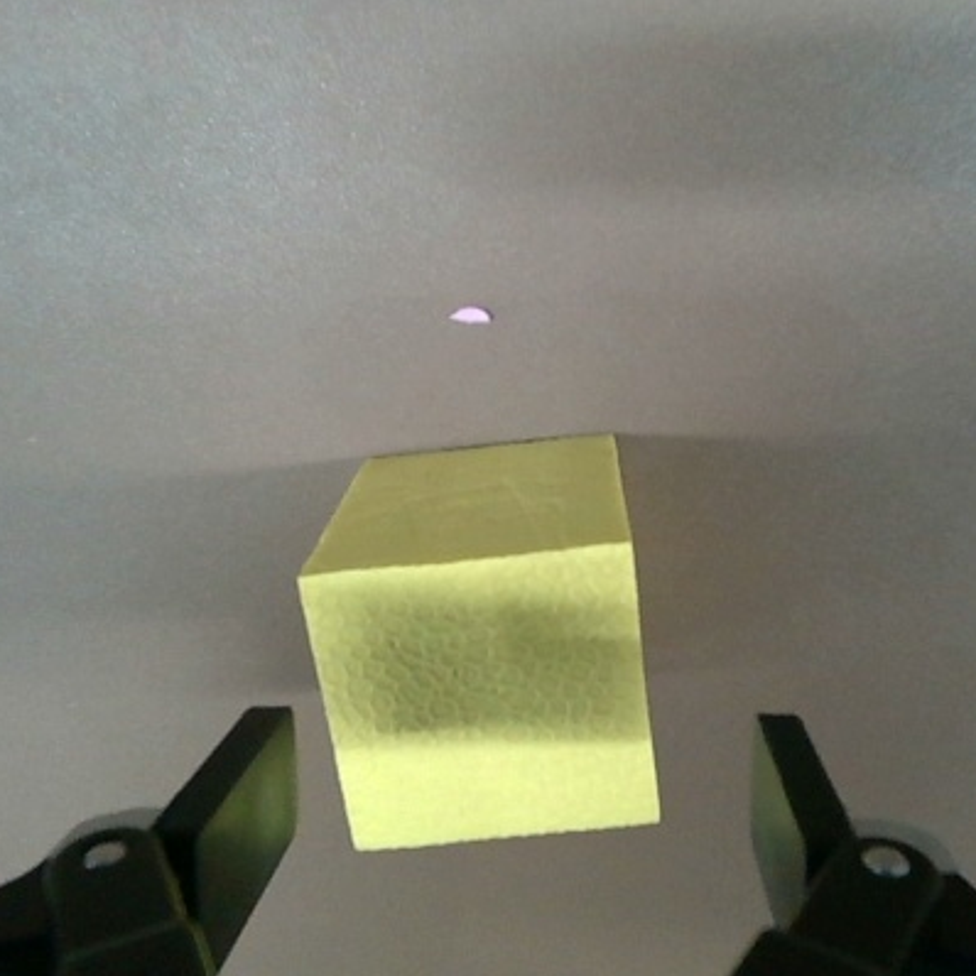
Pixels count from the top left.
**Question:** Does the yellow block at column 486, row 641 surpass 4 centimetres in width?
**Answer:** yes

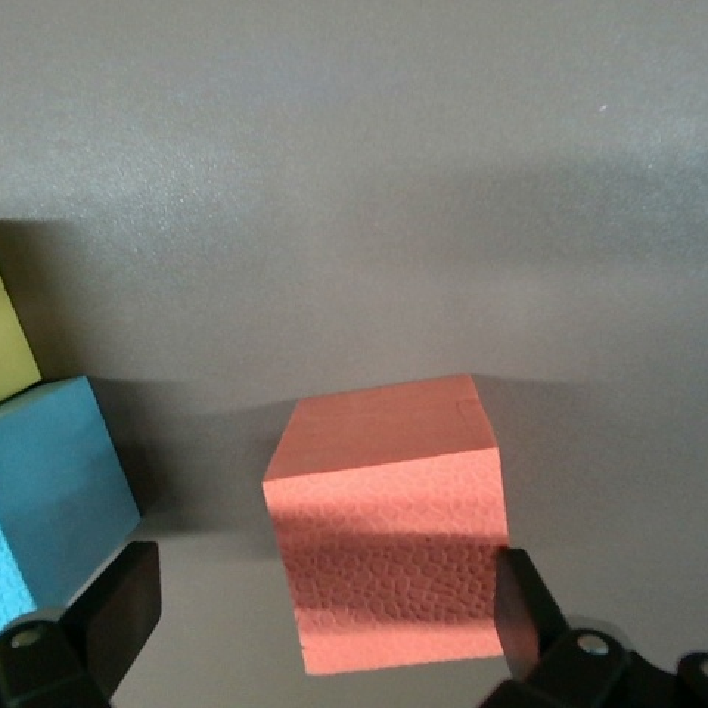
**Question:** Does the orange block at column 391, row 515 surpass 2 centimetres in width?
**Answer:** yes

